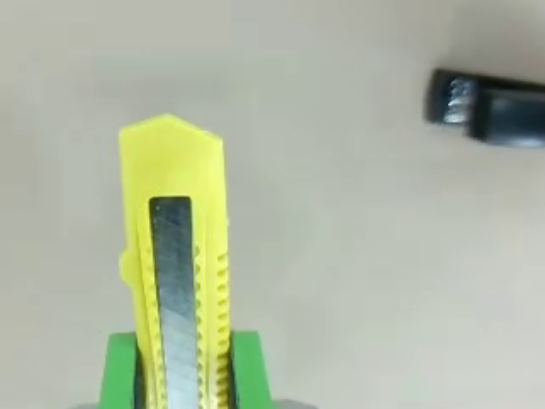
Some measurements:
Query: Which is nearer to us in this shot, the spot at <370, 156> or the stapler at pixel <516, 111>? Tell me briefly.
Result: Going with the stapler at pixel <516, 111>.
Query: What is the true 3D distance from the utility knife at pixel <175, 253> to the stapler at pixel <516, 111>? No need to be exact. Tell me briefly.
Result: Somewhere around 25 centimetres.
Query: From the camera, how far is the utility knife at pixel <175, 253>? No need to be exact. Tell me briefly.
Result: Looks like 12 centimetres.
